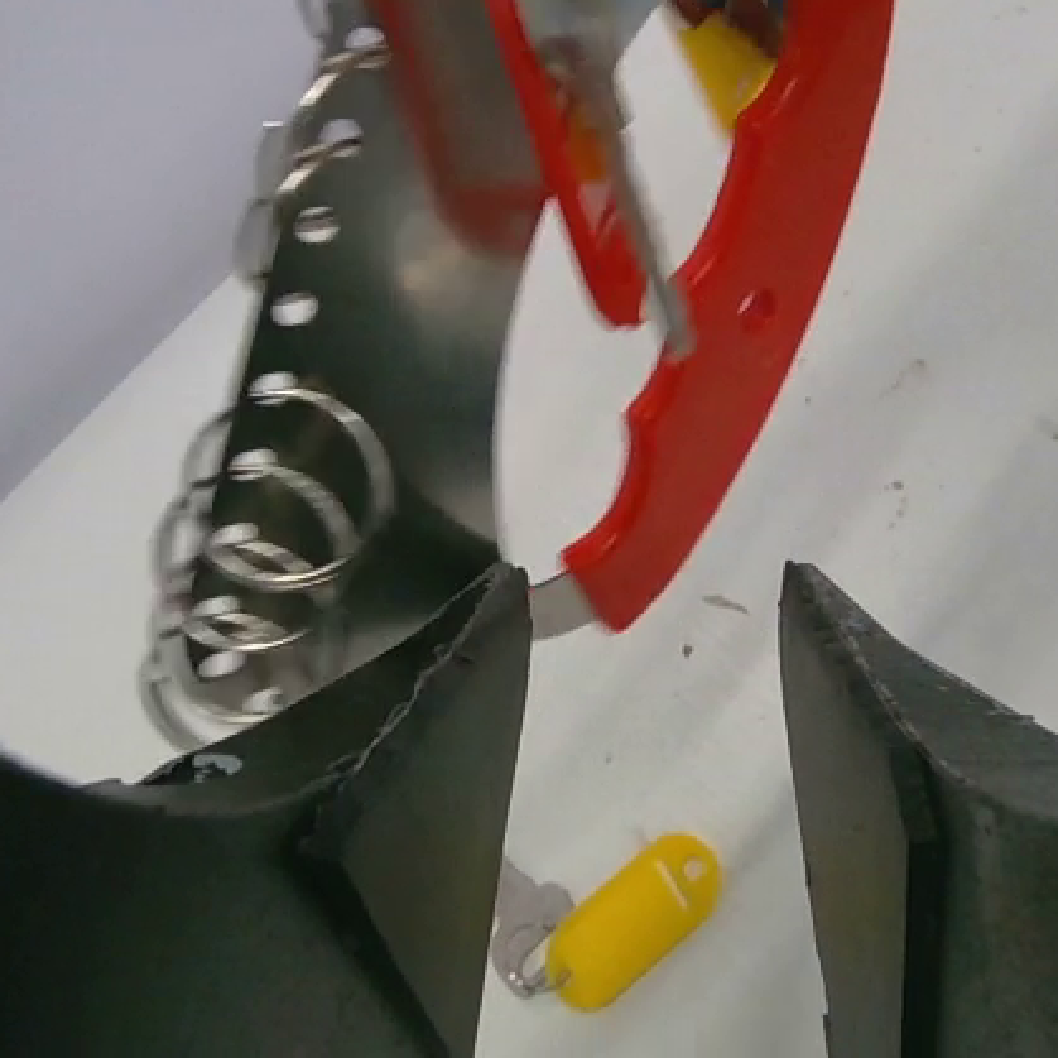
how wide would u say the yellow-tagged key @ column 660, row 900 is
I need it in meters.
Close to 0.02 meters.
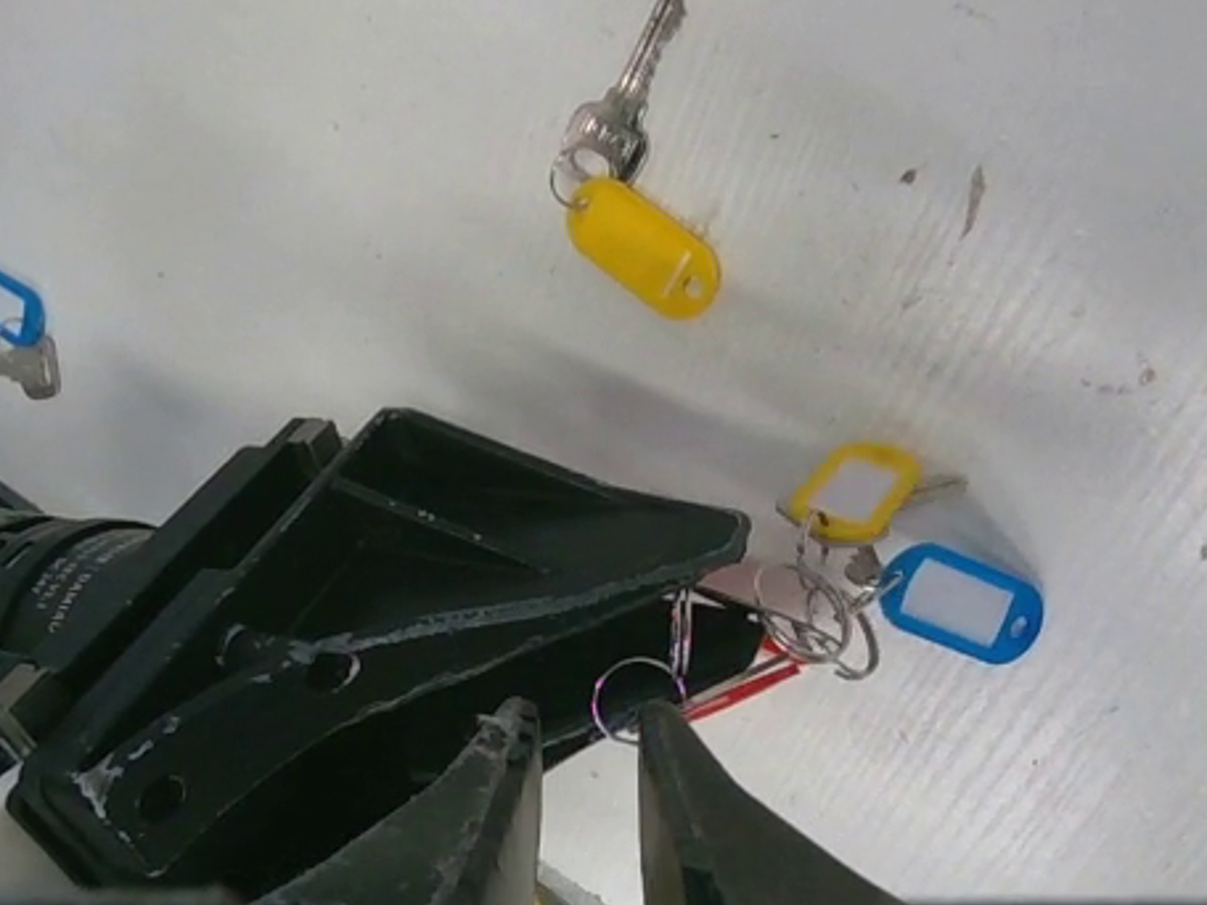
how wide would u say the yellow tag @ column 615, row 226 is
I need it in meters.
Close to 0.02 meters.
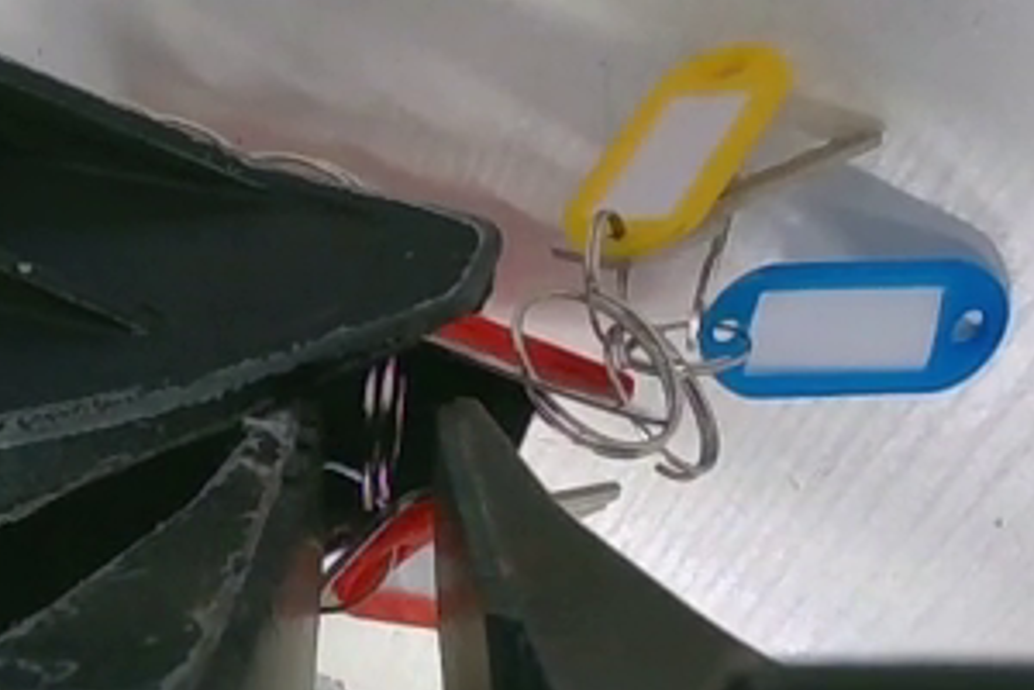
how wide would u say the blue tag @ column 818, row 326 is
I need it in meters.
Close to 0.02 meters.
